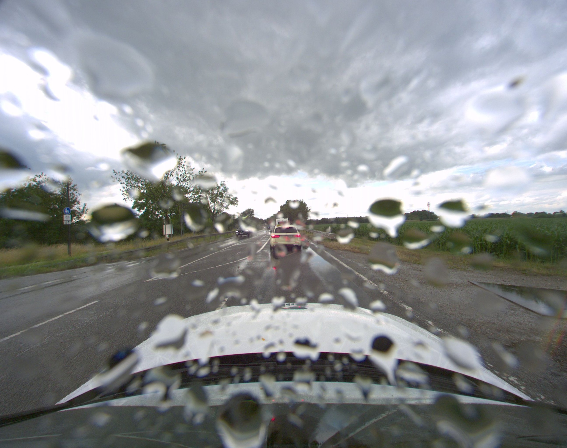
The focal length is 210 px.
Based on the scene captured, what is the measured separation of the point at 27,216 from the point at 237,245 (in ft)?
96.2

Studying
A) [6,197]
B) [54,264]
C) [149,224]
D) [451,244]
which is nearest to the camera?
[54,264]

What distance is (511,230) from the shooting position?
35.5 ft

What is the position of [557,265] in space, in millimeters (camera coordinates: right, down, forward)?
(10299, 1607, 8096)

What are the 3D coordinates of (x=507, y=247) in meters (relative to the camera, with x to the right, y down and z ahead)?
(10.85, 1.20, 10.45)

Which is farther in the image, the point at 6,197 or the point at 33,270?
the point at 6,197

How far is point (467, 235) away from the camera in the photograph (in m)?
12.1

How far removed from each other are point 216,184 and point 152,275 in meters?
39.3

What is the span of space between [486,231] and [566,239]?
11.2ft

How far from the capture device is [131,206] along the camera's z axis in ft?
140

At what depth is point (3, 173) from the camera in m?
24.5

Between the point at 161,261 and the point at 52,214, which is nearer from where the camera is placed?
the point at 161,261

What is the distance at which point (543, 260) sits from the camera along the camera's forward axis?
900 centimetres

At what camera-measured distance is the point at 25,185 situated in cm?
2808

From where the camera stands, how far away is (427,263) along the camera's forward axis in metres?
8.67

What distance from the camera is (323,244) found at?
573 inches

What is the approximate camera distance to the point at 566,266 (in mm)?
8178

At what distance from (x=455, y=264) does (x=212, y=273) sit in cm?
954

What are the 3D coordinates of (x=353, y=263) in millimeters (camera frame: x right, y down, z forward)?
(2507, 1509, 8027)

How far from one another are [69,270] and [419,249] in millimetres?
19009

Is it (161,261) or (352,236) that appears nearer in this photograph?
(161,261)

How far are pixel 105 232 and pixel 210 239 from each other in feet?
70.5

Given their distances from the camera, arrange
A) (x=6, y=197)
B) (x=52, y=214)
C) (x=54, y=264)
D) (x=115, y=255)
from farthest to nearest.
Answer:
(x=52, y=214), (x=6, y=197), (x=115, y=255), (x=54, y=264)
